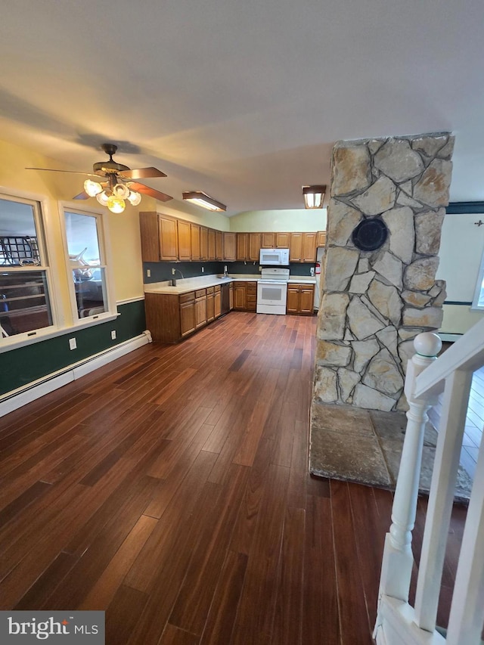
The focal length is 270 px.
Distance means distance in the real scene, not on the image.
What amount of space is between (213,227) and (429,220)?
529cm

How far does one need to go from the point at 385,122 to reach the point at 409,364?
1.95 metres

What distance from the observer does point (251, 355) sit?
4332 millimetres

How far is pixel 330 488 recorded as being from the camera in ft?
5.99

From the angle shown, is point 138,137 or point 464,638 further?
point 138,137

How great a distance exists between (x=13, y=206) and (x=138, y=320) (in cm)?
231

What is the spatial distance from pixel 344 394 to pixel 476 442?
1.09m

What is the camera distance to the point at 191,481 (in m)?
1.86

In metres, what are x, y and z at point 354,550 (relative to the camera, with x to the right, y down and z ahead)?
(0.59, 1.20, 1.43)

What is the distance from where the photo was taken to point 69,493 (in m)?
1.75

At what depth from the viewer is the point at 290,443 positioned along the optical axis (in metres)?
2.27

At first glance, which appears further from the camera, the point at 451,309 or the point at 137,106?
the point at 451,309

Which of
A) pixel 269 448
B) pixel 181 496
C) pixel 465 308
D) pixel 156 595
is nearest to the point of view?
pixel 156 595

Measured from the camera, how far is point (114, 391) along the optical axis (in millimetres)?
3080

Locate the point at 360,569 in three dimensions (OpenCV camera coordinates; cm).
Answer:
(58, 122, 134)

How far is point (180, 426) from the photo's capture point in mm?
2455

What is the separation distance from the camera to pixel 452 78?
1.48 metres

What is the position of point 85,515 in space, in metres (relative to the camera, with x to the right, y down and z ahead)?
(-0.92, 1.14, 1.61)

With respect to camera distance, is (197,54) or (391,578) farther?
(197,54)

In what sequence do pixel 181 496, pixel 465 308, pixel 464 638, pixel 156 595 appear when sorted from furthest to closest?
pixel 465 308 → pixel 181 496 → pixel 156 595 → pixel 464 638

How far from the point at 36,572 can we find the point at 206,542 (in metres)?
0.82

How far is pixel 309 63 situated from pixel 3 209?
2837 mm

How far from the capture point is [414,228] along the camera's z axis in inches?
91.0
